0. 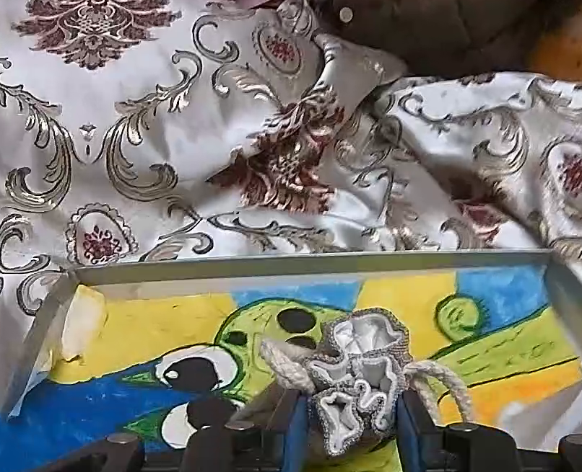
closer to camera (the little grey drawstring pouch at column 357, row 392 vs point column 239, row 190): the little grey drawstring pouch at column 357, row 392
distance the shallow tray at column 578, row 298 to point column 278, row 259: 0.21 meters
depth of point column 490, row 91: 0.55 meters
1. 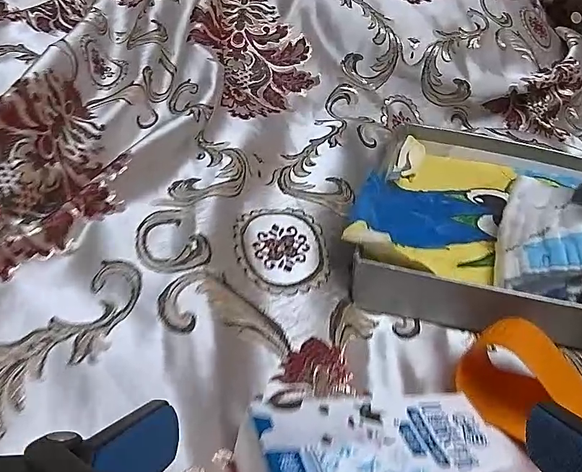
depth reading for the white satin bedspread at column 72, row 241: 0.30 meters
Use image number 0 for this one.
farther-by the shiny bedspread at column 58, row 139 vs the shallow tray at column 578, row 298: 0.08 meters
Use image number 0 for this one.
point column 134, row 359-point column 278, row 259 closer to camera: point column 134, row 359
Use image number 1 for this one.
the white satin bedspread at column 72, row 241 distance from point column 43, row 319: 0.07 meters
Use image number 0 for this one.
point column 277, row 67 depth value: 0.55 meters
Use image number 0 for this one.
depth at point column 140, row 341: 0.34 meters
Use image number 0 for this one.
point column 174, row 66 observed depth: 0.50 meters
